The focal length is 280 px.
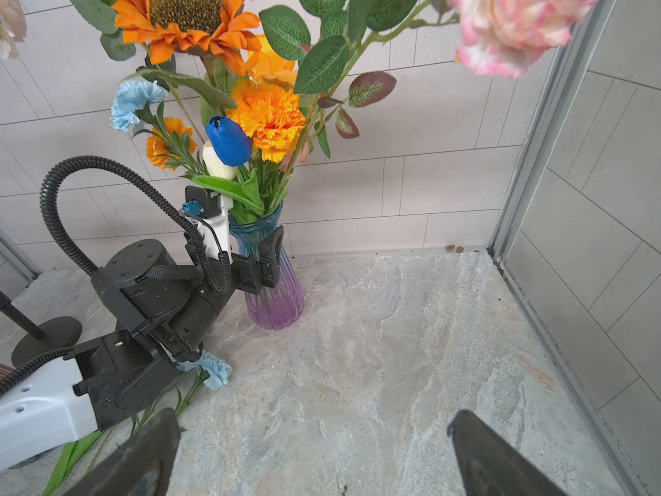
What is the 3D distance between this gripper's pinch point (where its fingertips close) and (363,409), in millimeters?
341

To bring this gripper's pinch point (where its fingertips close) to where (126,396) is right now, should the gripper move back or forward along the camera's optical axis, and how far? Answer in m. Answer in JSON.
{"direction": "forward", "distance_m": 0.166}

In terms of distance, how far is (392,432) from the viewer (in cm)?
36.6

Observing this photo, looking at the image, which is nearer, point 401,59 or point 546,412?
point 546,412

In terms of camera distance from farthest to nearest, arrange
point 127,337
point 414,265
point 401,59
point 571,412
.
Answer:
point 414,265 → point 401,59 → point 571,412 → point 127,337

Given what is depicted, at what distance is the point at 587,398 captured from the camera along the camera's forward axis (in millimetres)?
420

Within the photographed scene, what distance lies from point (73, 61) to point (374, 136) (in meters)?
0.523

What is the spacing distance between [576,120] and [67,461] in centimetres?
86.8

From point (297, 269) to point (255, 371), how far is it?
0.759 feet

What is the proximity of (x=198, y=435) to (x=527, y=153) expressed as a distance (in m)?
0.676

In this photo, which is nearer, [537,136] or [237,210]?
[237,210]

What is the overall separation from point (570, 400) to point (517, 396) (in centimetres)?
6.6

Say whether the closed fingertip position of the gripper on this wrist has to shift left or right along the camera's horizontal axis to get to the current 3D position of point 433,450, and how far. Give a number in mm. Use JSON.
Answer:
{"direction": "right", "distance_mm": 134}

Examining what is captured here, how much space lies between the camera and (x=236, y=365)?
1.494ft

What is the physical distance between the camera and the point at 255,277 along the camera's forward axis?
14.55 inches

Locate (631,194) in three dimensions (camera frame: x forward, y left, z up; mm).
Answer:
(363, -367, 61)

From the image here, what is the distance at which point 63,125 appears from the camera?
1.680 ft

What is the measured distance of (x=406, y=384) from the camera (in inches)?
16.18

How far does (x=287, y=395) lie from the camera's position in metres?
0.413

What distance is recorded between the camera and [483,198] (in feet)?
1.889

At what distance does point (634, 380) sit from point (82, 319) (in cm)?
93.9

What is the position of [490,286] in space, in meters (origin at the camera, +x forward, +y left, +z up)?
(0.536, -0.298, -0.068)

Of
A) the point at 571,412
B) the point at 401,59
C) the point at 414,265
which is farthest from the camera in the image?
the point at 414,265

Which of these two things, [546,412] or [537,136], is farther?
[537,136]

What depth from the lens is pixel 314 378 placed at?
429 millimetres

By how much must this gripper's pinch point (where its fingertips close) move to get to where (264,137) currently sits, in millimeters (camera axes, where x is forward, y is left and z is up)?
(182, 62, 155)

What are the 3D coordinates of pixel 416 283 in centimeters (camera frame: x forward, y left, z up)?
(55.6, -16.7, -6.7)
